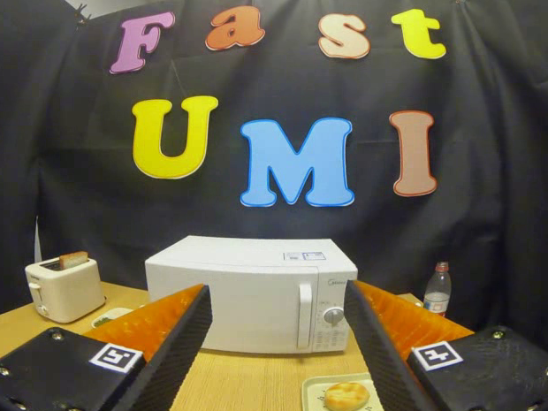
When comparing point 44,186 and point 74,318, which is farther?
point 44,186

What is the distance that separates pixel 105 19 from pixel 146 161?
925mm

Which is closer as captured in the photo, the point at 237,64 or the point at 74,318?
the point at 74,318

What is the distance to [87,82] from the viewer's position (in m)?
0.912

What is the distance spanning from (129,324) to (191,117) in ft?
2.944

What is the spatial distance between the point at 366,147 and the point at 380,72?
315 millimetres

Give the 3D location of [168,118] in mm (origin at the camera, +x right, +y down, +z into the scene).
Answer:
(-359, -325, 888)

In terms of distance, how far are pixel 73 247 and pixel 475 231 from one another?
1392mm

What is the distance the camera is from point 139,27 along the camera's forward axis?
0.918m

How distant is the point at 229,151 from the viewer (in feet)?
2.862

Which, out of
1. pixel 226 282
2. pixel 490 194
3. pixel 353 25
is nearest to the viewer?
pixel 226 282

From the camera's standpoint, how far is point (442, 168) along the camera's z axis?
796 mm

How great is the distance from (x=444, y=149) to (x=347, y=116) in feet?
1.118

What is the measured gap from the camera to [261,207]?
0.865m

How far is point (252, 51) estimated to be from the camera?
0.876 m

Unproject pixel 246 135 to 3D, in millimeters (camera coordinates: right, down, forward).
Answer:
(-87, -246, 868)

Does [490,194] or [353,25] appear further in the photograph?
[353,25]

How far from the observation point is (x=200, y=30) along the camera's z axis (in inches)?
35.48

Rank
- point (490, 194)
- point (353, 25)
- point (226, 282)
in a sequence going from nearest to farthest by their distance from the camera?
point (226, 282), point (490, 194), point (353, 25)

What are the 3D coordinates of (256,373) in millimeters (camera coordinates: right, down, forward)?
(-35, 377, 473)

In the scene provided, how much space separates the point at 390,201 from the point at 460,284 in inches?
15.66

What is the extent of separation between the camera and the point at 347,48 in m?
0.846

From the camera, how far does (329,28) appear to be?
2.808 feet
